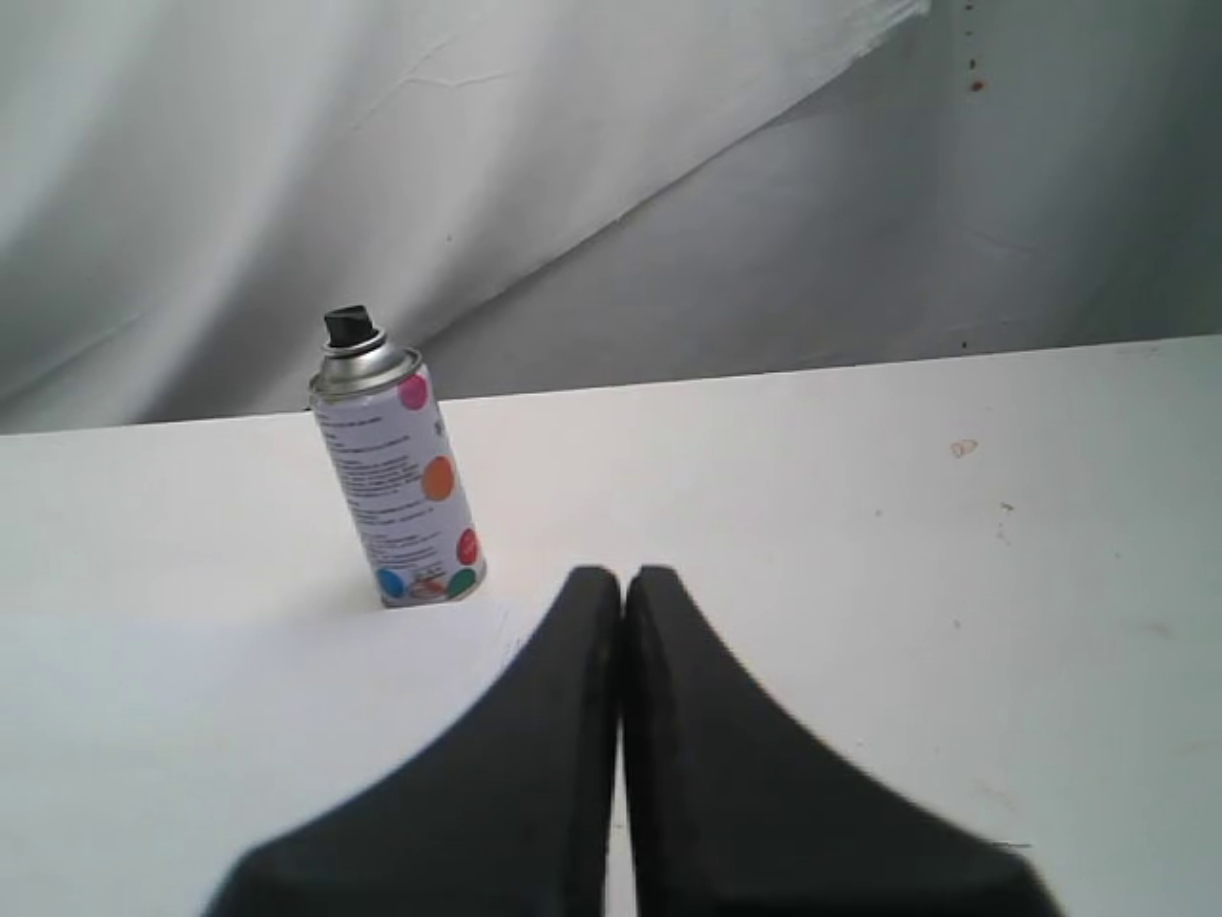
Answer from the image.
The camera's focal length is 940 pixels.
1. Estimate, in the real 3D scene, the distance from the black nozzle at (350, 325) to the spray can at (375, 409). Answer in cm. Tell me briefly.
Roughly 4.4 cm in a straight line.
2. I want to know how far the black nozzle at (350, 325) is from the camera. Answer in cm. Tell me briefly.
It's 46.2 cm away.
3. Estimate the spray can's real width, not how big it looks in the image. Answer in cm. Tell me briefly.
Just about 5.7 cm.
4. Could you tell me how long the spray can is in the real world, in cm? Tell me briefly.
That's around 16.1 cm.
